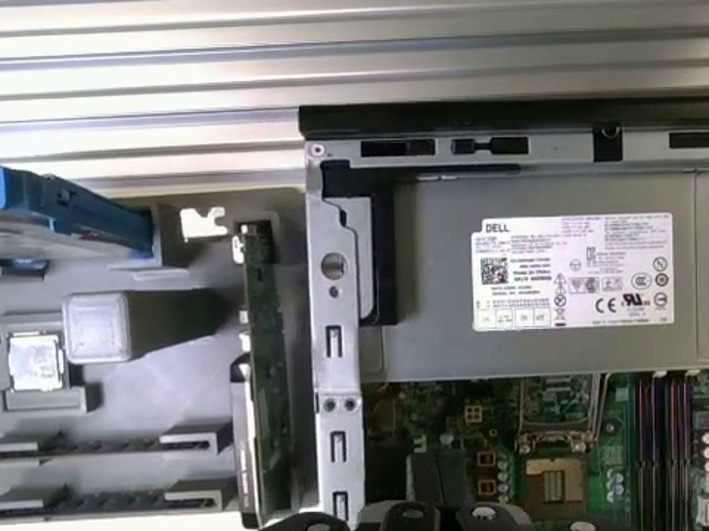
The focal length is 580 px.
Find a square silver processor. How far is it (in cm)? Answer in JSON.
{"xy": [34, 354], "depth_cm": 35.7}
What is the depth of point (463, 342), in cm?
22.3
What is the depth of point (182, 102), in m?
0.37
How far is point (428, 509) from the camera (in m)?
0.12
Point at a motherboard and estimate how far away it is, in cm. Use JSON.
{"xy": [634, 450], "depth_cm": 36.7}
